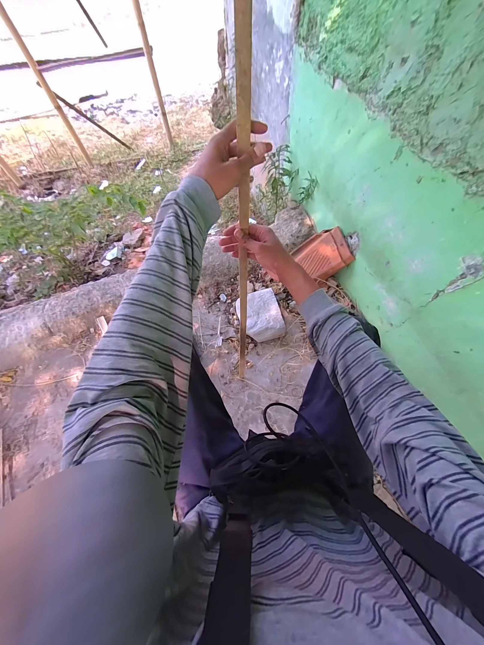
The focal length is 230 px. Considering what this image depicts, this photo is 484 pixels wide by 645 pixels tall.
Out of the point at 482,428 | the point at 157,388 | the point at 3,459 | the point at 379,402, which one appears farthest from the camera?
the point at 3,459

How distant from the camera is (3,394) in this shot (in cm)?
107.4

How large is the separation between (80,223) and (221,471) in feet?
5.223

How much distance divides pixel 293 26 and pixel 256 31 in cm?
54.7

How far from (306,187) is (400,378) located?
1228mm

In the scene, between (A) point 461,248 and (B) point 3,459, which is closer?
(A) point 461,248

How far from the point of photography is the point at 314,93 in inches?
40.20

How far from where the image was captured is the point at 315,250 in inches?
45.34

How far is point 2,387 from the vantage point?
108.4 centimetres

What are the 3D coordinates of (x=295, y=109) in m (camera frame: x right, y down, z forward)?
(0.276, -1.108, 1.205)

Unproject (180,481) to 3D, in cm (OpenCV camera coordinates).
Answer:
(-13.7, 35.3, 51.4)

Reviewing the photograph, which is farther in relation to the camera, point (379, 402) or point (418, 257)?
point (418, 257)

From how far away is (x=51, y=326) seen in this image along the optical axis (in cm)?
115.7

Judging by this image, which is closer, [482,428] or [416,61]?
[416,61]

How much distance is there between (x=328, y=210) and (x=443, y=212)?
0.575 m

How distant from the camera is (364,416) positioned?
370mm

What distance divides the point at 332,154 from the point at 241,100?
0.899m

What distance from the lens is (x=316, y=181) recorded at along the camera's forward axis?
3.860ft

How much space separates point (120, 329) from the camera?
0.268m

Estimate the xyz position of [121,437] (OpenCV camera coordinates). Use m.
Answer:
(-0.117, 0.112, 0.225)

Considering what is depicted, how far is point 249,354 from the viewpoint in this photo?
110.7 centimetres

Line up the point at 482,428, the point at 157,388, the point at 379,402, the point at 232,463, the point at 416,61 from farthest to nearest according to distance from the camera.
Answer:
the point at 482,428 → the point at 416,61 → the point at 232,463 → the point at 379,402 → the point at 157,388

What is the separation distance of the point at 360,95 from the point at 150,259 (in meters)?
1.004
